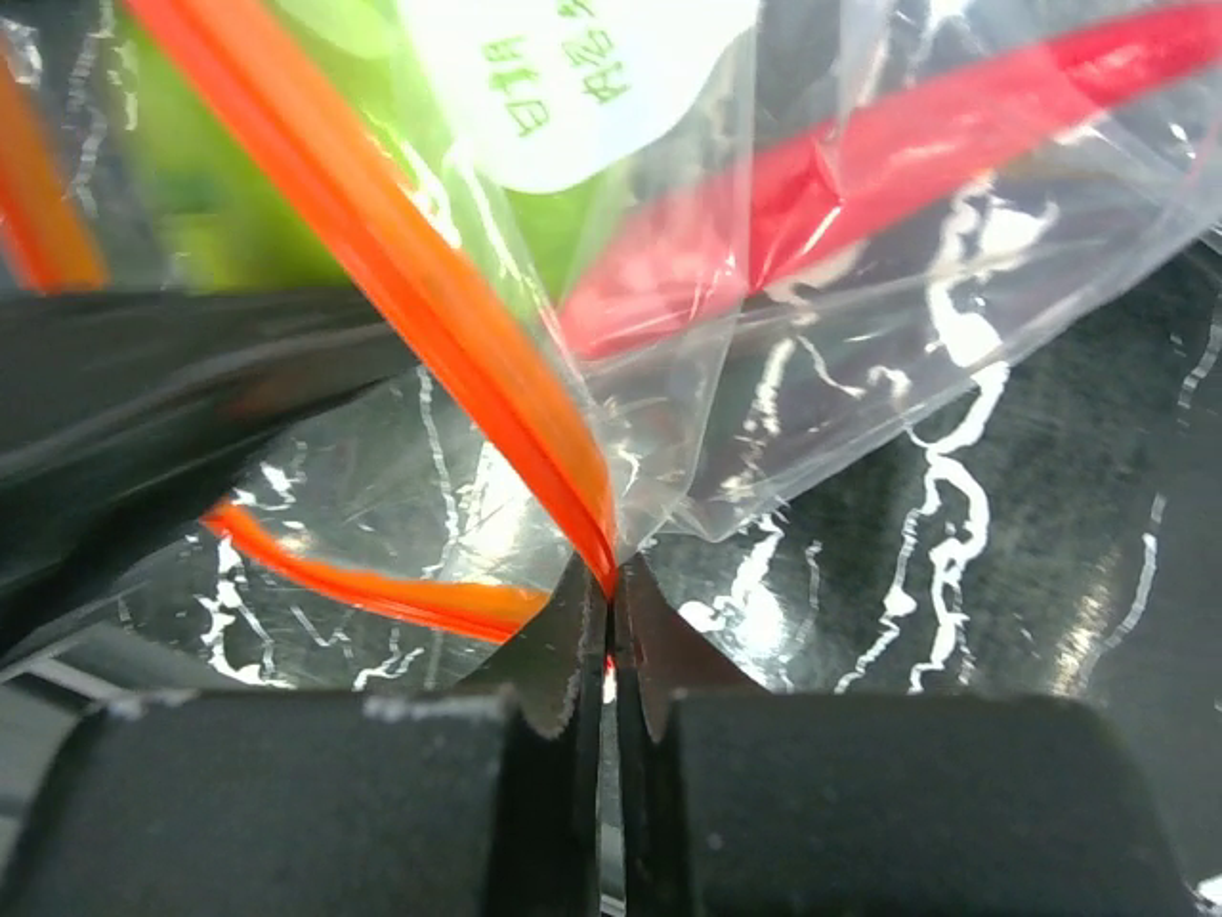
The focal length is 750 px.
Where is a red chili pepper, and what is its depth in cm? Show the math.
Location: (680, 266)
Endpoints: (863, 107), (913, 212)
Size in pixels = √((913 − 863)² + (212 − 107)²) = 116 px
Physical size ≈ 2.8 cm
Distance from the camera = focal length × physical size ÷ size in pixels = 750 × 2.8 ÷ 116 = 18.1 cm
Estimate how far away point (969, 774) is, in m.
0.031
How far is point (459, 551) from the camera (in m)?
0.235
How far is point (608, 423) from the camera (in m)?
0.209
